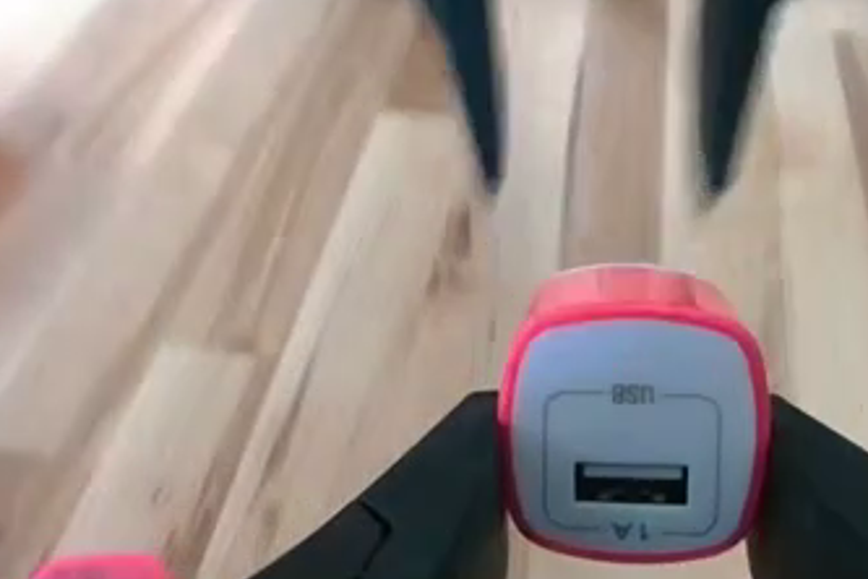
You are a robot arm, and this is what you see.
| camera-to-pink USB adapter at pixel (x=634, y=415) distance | 4 inches |
